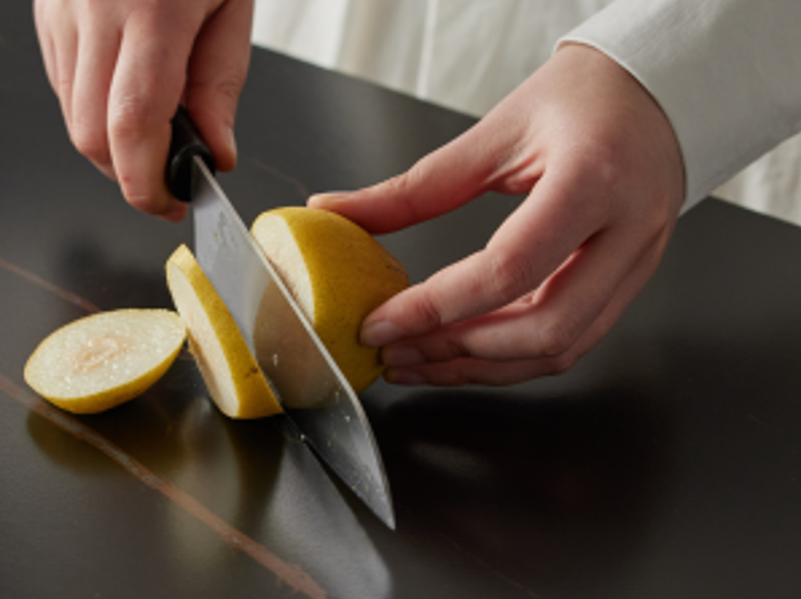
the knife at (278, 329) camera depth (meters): 0.83
